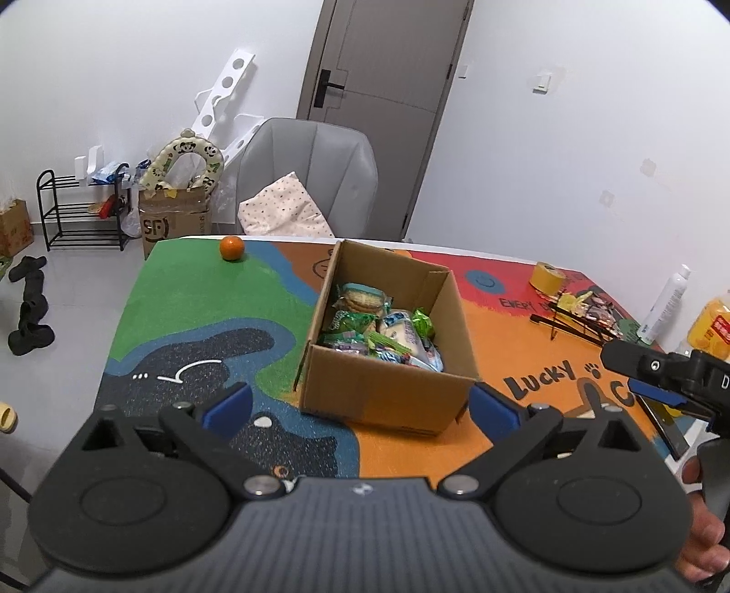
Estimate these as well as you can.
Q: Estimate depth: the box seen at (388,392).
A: About 29.2cm.
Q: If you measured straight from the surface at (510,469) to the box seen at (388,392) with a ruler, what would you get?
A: I get 23.1cm.
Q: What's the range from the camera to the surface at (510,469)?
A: It's roughly 6.4cm from the lens.
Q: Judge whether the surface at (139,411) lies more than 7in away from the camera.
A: Yes.
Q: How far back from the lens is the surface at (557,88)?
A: I'd estimate 101.5cm.
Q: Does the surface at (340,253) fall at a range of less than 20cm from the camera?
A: No.
